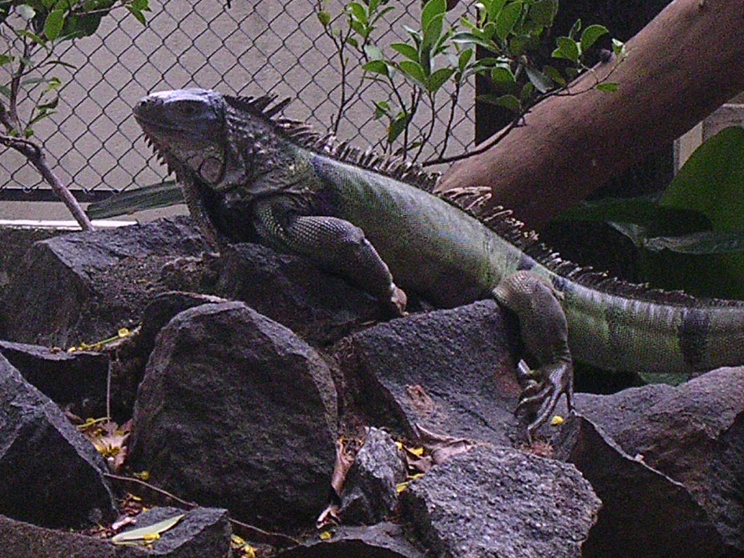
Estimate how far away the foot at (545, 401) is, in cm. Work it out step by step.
Edge pixels: (529, 367), (529, 441)
Physical size ≈ 7.0 cm
Apparent size = 441 - 367 = 74 px
Focal length ≈ 3450 px
Distance from the camera = focal length · physical size / apparent size = 3450 · 7.0 / 74 = 326.4 cm
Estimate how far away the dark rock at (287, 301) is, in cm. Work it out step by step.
Edge pixels: (222, 254), (358, 327)
Physical size ≈ 16.8 cm
Apparent size = √((358 - 222)² + (327 - 254)²) = 154 px
Distance from the camera = focal length · physical size / apparent size = 3450 · 16.8 / 154 = 376.4 cm
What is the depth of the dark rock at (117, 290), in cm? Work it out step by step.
Edge pixels: (9, 287), (208, 248)
Physical size ≈ 22.4 cm
Apparent size = √((208 - 9)² + (287 - 248)²) = 203 px
Distance from the camera = focal length · physical size / apparent size = 3450 · 22.4 / 203 = 380.7 cm
